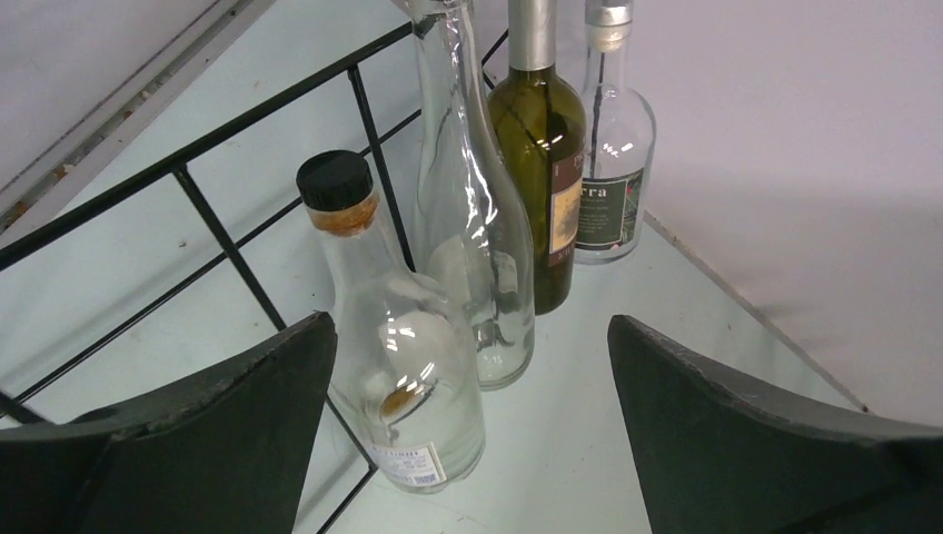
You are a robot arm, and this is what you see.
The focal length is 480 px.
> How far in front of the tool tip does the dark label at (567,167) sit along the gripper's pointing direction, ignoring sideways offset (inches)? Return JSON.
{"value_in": 7}
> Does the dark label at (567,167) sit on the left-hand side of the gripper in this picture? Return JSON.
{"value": false}
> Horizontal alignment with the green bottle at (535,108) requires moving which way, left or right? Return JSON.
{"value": "right"}
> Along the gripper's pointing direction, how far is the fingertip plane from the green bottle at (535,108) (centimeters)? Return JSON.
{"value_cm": 19}
